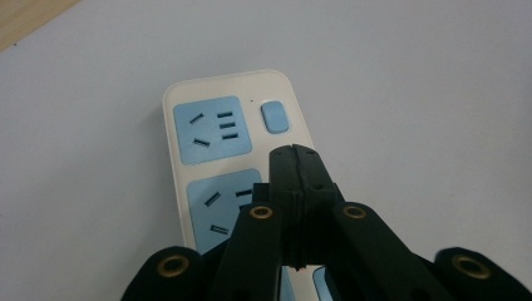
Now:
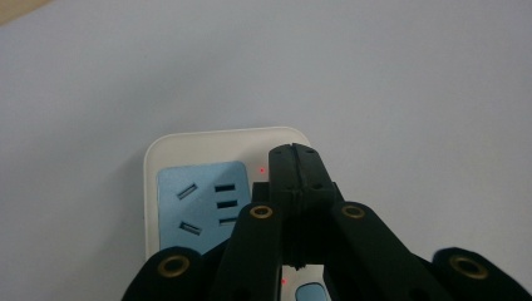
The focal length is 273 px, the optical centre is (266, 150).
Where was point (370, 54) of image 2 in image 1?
[343, 16]
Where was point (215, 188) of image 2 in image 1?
[217, 115]
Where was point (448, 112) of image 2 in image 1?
[416, 56]
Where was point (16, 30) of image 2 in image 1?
[52, 28]
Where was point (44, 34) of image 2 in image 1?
[73, 28]
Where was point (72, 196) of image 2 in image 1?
[110, 143]
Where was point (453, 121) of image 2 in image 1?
[421, 62]
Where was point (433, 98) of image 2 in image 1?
[402, 46]
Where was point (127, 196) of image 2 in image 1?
[151, 140]
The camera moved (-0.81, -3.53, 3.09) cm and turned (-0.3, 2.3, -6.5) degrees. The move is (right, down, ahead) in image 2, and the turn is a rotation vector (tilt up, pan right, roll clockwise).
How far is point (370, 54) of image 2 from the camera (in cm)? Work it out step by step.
Match in image 1: (343, 16)
Lens distortion: small
With the camera's turn undone = (343, 16) rotated by (0.3, -2.3, 6.5) degrees = (346, 25)
Disparity in y = 25 - 54 = -29 px
Pixels from centre = 25 - 150 = -125 px
Depth = (focal length * move down - pixels from centre * move ahead) / disparity = (273 * (-3.53) - (-125) * 3.09) / (-29) = (-963.69 - (-386.25)) / (-29) = -577.44 / (-29) = 19.9 cm
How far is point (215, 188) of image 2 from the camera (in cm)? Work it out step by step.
Match in image 1: (217, 115)
Lens distortion: small
With the camera's turn undone = (217, 115) rotated by (0.3, -2.3, 6.5) degrees = (210, 107)
Disparity in y = 107 - 188 = -81 px
Pixels from centre = 107 - 150 = -43 px
Depth = (focal length * move down - pixels from centre * move ahead) / disparity = (273 * (-3.53) - (-43) * 3.09) / (-81) = (-963.69 - (-132.87)) / (-81) = -830.82 / (-81) = 10.3 cm
